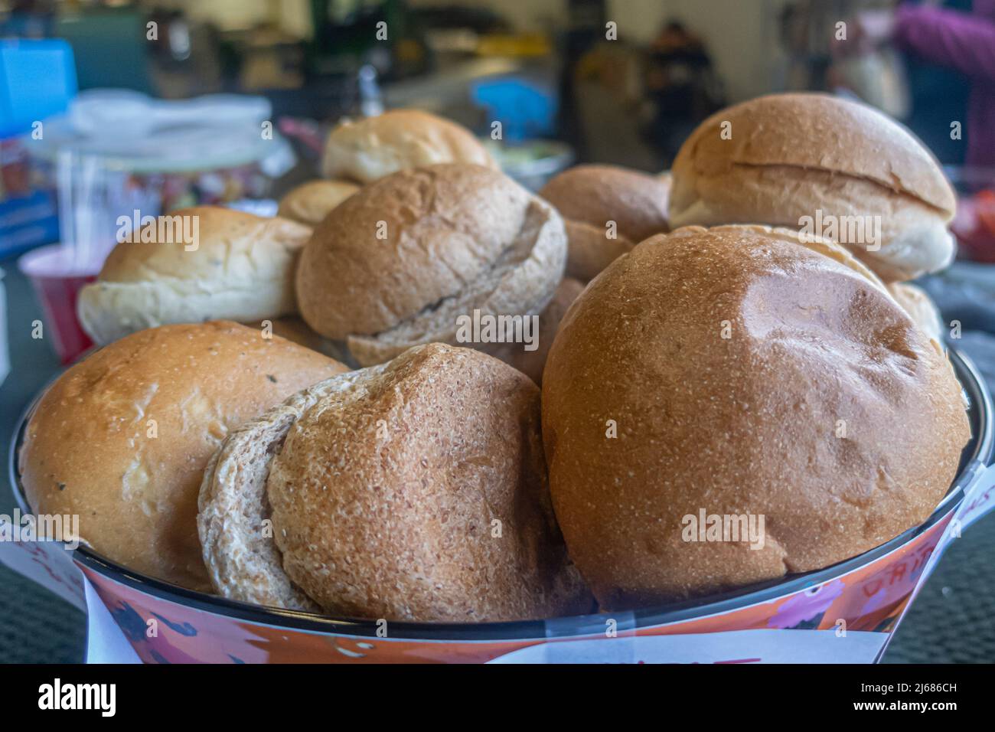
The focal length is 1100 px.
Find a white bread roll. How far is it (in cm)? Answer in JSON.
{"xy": [153, 436], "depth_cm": 32.5}
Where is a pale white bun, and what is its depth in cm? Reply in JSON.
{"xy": [196, 274], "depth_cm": 40.2}
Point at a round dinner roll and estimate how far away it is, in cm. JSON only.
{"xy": [739, 414], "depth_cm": 27.9}
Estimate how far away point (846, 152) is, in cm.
36.9
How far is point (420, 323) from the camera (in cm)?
38.2
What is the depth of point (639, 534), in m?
0.282
